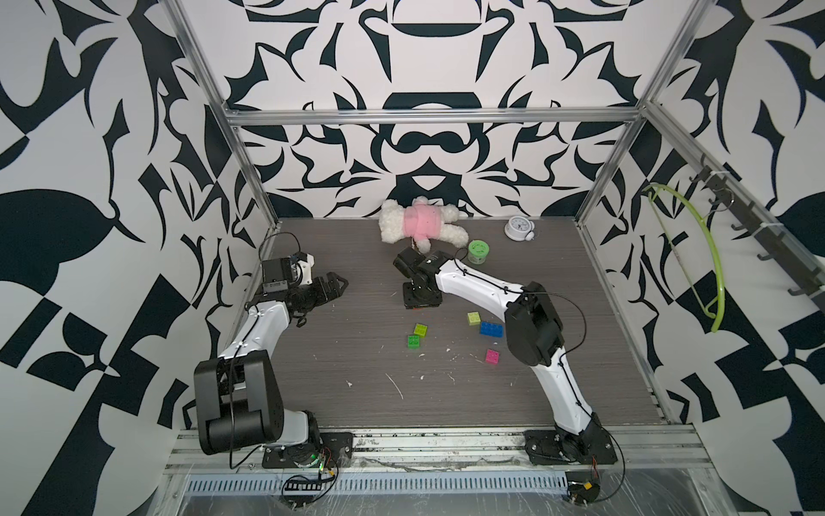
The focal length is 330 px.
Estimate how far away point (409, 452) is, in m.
0.761
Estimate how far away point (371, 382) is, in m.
0.857
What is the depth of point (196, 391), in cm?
42.4
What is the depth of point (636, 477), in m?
0.719
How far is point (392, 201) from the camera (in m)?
1.160
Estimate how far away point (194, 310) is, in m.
0.847
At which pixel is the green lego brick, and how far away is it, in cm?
(414, 340), 90.9 cm
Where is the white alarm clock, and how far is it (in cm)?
(519, 227), 116.3 cm
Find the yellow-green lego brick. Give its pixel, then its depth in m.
(474, 317), 0.956 m
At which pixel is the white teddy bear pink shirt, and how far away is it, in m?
(422, 221), 1.099 m
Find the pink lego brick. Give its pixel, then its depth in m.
(493, 356), 0.880 m
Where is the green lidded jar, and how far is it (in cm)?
(479, 250), 107.7 cm
